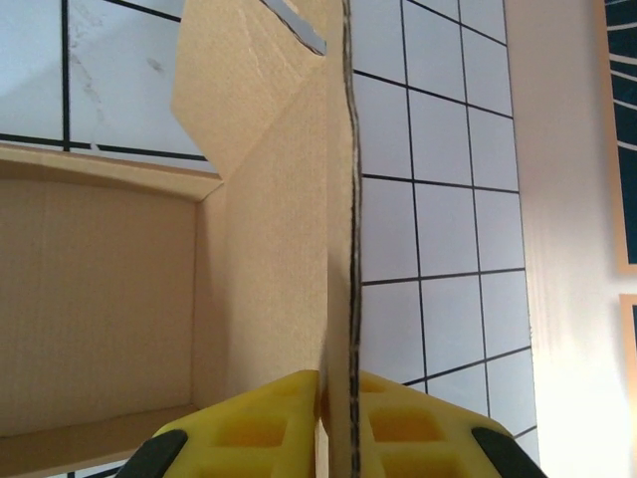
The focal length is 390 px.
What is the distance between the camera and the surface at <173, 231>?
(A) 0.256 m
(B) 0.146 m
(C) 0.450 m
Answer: (A) 0.256 m
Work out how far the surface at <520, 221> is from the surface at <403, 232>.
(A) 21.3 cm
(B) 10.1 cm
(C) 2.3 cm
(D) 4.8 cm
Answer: (A) 21.3 cm
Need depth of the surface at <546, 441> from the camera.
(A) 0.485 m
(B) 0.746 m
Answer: (A) 0.485 m
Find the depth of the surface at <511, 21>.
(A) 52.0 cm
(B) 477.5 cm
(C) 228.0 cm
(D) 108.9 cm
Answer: (A) 52.0 cm
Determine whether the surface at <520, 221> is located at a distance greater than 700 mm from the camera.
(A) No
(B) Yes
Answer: (A) No
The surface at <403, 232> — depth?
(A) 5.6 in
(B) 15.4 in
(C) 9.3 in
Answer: (B) 15.4 in
